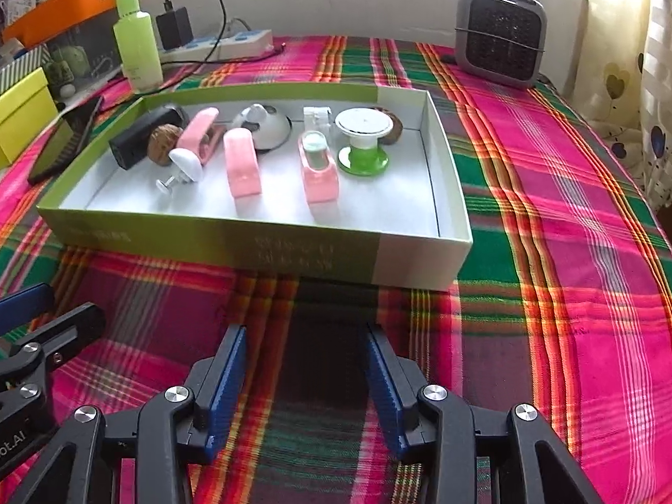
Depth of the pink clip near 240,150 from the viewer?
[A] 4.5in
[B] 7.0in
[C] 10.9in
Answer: B
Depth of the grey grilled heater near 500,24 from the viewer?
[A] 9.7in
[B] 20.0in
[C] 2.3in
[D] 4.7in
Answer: A
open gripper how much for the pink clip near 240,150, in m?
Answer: 0.018m.
